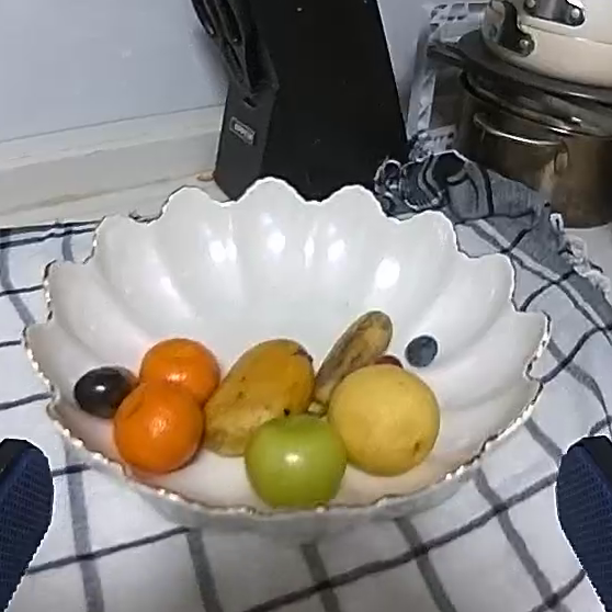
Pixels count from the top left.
Is the round yellow fruit at pixel (382, 411) too wide to go between the gripper's fingers at their full opening of 10 cm? Reply YES or NO.
NO.

Versus the black knife block at pixel (321, 125), is the round yellow fruit at pixel (382, 411) closer or farther in camera depth?
closer

Does the black knife block at pixel (321, 125) need to move down or up in the image so that it reaches the round yellow fruit at pixel (382, 411)?
down

